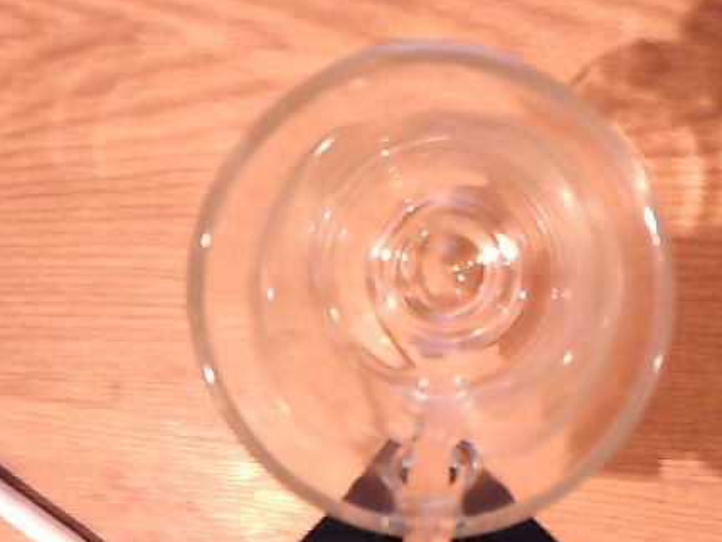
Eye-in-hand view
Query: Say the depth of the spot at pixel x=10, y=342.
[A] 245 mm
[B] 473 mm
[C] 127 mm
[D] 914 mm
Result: [A] 245 mm
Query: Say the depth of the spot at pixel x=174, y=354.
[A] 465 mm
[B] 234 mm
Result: [B] 234 mm
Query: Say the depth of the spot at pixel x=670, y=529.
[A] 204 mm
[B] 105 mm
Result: [A] 204 mm
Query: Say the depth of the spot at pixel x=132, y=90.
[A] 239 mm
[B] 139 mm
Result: [A] 239 mm
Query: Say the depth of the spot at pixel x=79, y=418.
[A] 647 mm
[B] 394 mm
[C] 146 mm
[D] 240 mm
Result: [D] 240 mm
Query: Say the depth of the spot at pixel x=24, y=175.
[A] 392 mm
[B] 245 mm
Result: [B] 245 mm
